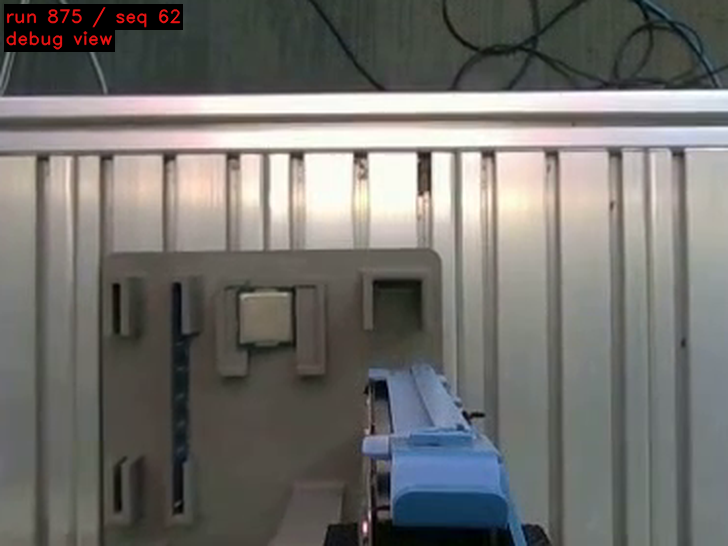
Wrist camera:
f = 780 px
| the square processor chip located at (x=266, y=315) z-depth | 467 mm |
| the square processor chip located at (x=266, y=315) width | 33 mm |
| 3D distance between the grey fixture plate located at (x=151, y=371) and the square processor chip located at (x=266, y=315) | 80 mm |
